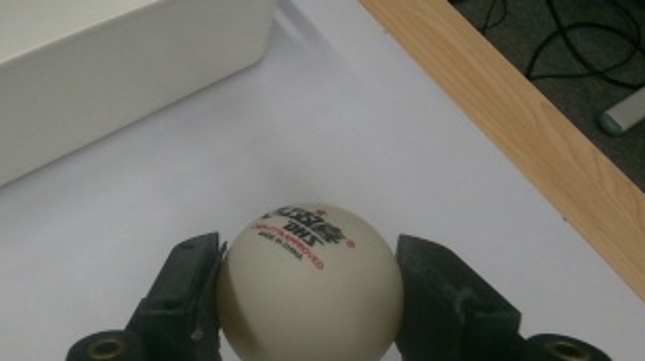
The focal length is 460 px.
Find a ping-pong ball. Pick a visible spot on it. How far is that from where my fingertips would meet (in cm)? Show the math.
Where the fingertips would meet: at (298, 274), depth ~ 11.2 cm
Ping-pong ball: at (309, 275), depth ~ 8.4 cm
Forward = object depth - fingertip depth = 8.4 - 11.2 = -2.8 cm
Right of the fingertips ~ 0.0 cm
Down from the fingertips ~ -0.1 cm
Total distance = sqrt(forward**2 + right**2 + down**2) = sqrt((-2.8)**2 + 0.0**2 + (-0.1)**2) = 2.8 cm
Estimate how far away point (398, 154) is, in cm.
32.8
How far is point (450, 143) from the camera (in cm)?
33.6
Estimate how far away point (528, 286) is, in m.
0.303
